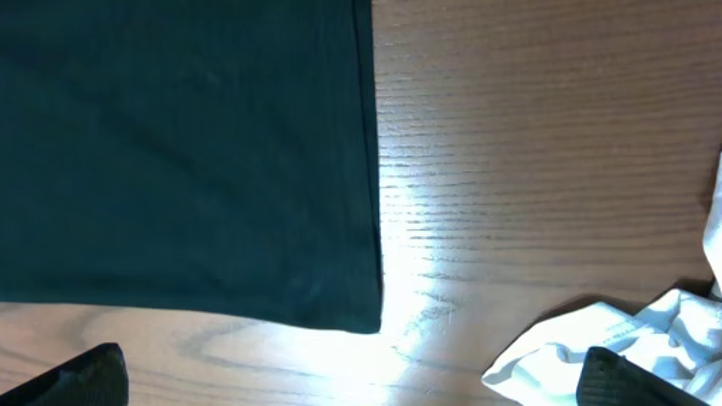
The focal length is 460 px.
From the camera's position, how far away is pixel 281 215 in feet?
0.846

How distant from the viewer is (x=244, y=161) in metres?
0.248

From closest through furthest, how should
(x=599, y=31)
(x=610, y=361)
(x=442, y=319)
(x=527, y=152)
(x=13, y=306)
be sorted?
(x=610, y=361)
(x=599, y=31)
(x=527, y=152)
(x=442, y=319)
(x=13, y=306)

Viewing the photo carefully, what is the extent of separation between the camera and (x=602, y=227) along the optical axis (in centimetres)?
23.2

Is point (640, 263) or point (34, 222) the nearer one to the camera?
point (640, 263)

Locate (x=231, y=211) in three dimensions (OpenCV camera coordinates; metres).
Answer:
(-0.075, 0.005, 0.262)

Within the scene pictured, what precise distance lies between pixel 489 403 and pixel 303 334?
0.418 feet

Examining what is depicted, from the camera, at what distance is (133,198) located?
0.270 m

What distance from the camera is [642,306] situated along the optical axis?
9.73 inches

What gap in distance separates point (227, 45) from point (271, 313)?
16.1cm

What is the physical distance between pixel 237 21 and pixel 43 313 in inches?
10.36

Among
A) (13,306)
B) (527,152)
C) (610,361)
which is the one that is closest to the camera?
(610,361)

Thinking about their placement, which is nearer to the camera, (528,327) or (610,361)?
(610,361)

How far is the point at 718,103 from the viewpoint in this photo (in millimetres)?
201

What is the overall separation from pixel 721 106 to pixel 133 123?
28.4cm

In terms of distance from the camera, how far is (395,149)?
23.3 centimetres

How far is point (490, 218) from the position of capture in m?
0.240

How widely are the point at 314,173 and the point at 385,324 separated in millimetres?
105

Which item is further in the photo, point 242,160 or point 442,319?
point 442,319

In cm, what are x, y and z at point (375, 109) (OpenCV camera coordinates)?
(0.7, -4.5, 22.6)

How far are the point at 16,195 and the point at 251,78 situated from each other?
0.592 ft

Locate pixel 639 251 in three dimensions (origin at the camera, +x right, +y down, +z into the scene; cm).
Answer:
(14.1, 2.5, 23.4)

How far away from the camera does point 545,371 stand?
0.265 metres
